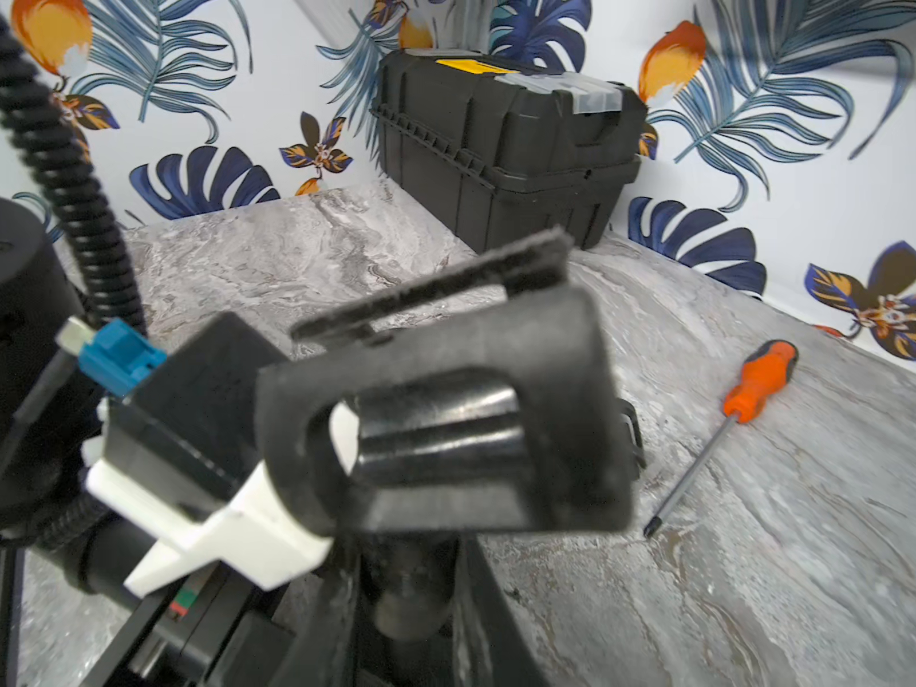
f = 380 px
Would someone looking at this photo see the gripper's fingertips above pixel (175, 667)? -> Yes.
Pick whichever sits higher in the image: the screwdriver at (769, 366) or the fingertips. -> In the image, the screwdriver at (769, 366) appears higher than the fingertips.
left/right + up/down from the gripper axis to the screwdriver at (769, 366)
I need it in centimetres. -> It's 30.9 centimetres right and 8.2 centimetres down.
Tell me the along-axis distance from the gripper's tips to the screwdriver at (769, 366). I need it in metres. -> It's 0.227 metres.
